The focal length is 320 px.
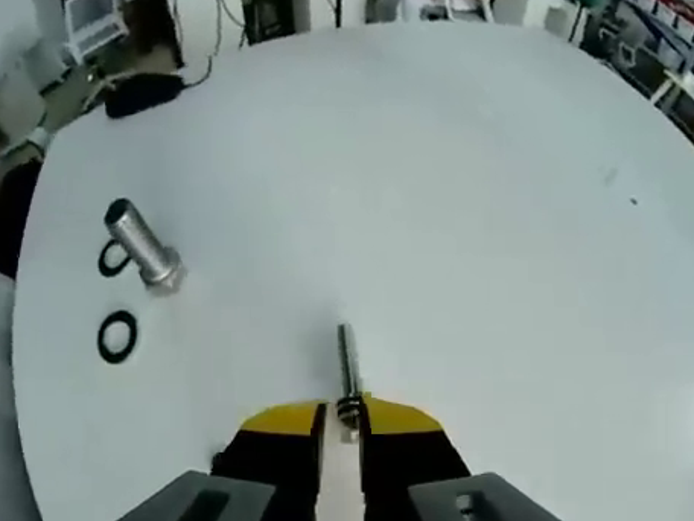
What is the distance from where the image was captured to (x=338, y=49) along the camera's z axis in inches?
14.94

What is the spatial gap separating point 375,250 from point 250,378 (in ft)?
0.347

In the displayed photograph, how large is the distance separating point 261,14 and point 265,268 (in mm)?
2382

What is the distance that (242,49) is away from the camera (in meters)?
0.391

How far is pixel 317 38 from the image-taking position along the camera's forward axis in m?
0.404

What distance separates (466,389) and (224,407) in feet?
0.418

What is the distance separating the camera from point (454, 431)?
0.143 meters

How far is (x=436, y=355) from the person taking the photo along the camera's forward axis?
6.49 inches

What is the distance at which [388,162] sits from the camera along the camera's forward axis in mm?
245

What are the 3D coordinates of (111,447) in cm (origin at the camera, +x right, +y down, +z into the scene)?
(-13.3, 10.9, 12.4)

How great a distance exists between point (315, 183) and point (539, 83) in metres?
0.410

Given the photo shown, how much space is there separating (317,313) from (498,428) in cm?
12.1

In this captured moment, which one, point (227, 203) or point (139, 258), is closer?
point (139, 258)

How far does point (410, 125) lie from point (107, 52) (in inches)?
114.93

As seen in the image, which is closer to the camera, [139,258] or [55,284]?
[139,258]

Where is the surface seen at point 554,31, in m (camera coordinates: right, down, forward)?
(2.276, -2.432, 2.243)

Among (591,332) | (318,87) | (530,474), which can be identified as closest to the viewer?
(530,474)

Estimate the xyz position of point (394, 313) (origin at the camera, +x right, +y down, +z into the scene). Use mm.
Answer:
(27, 29, 178)

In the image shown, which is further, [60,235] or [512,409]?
[60,235]

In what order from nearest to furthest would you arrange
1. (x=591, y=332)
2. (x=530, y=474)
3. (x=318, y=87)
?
(x=530, y=474)
(x=591, y=332)
(x=318, y=87)

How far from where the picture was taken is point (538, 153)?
0.878ft

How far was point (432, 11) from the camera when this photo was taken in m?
1.513

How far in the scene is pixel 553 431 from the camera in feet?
0.453
